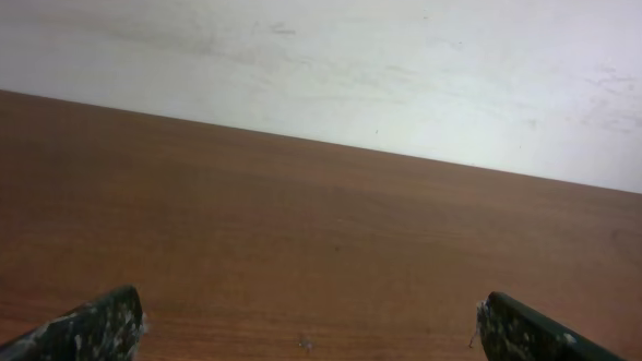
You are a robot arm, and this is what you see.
distance the surface at (432, 340) to the surface at (463, 9) ... 0.48 m
camera-to-surface at (122, 256) distance ... 0.32 m
more distant: the surface at (463, 9) or the surface at (502, 352) ... the surface at (463, 9)
further back: the surface at (284, 335) or the surface at (211, 269) ... the surface at (211, 269)
camera depth of the surface at (432, 340) ... 0.30 m
the surface at (234, 311) distance to camera ... 0.29 m
